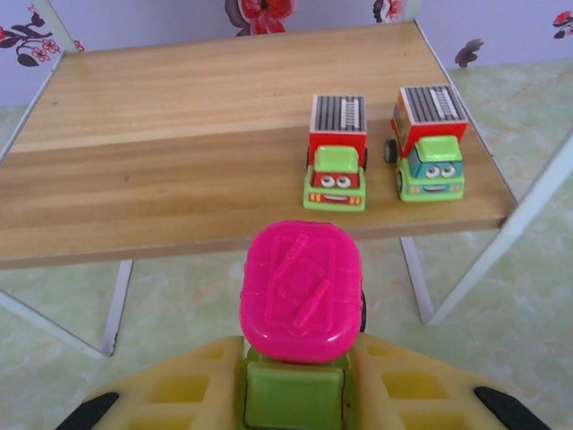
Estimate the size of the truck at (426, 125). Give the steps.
Real size ≈ 5.7 cm
Endpoints: (423, 200), (428, 85)
Size in the image = √((428 − 423)² + (200 − 85)²) = 115 px
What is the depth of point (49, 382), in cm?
28.9
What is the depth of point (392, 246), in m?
0.35
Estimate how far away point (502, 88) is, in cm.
47.8
